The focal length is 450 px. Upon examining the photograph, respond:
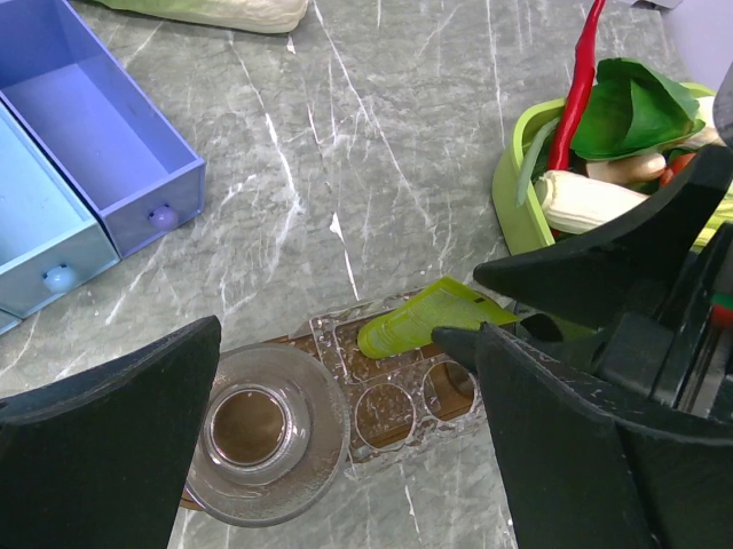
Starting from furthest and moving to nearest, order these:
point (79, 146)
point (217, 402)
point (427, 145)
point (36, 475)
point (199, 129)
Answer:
1. point (427, 145)
2. point (199, 129)
3. point (79, 146)
4. point (217, 402)
5. point (36, 475)

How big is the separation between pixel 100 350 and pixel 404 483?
25.1cm

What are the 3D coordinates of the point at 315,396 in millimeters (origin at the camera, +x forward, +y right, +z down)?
(236, -26, 63)

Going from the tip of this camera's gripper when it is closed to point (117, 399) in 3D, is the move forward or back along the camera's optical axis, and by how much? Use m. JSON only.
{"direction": "back", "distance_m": 0.061}

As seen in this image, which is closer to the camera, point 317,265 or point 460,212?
point 317,265

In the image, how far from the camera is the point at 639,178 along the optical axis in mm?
435

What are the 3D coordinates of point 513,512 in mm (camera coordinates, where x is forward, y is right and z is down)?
(111, 37, 59)

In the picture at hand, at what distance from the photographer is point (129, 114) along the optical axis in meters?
0.348

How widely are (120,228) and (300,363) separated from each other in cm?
16.4

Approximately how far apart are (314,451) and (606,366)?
167 millimetres

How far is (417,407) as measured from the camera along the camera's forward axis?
26.9 centimetres

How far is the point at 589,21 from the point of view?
0.438m

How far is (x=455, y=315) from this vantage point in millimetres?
228

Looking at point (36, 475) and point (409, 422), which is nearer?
point (36, 475)

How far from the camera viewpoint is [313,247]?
391mm

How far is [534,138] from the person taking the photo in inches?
15.72

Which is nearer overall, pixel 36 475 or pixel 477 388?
pixel 36 475

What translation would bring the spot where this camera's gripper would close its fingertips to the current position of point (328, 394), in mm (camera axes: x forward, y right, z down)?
(81, -13, 42)

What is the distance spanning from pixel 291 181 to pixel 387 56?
0.194m

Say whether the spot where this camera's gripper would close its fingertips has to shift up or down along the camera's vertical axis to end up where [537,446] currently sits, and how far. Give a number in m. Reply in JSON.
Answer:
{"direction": "down", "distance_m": 0.019}

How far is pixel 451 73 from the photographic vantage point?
0.504m

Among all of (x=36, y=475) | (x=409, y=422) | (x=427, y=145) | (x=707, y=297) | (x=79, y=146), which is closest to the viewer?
(x=36, y=475)

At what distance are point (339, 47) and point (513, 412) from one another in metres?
0.451

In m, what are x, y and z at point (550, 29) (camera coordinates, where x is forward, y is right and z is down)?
(0.585, 0.244, -0.328)

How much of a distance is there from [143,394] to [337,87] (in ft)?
1.352

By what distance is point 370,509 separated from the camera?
0.344 m

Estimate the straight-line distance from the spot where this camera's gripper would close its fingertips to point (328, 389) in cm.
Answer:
9.1
